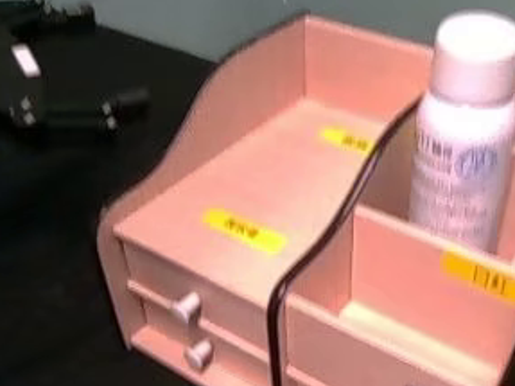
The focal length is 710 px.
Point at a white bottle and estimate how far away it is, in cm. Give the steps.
Pixel: (465, 119)
Opposite edges: (449, 237), (483, 14)
Size in the image = √((483 - 449)² + (237 - 14)²) = 226 px
True size ≈ 9.7 cm
Depth = focal length × true size / size in the image = 710 × 9.7 / 226 = 30.5 cm
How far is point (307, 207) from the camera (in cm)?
37.7
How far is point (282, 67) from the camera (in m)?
0.430
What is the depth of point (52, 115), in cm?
37.7
